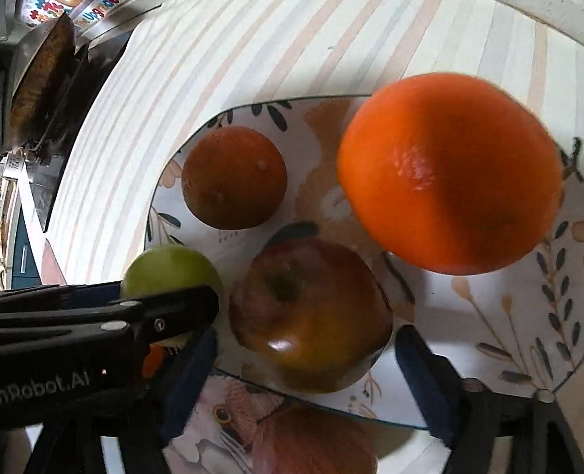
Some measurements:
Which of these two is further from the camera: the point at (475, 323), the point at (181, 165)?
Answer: The point at (181, 165)
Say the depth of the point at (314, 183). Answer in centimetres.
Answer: 15.5 centimetres
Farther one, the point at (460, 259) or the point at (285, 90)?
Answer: The point at (285, 90)
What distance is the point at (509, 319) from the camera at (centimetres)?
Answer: 10.3 centimetres
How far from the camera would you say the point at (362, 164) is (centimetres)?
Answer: 8.1 centimetres
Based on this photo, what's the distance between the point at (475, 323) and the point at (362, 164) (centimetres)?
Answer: 10.0 centimetres
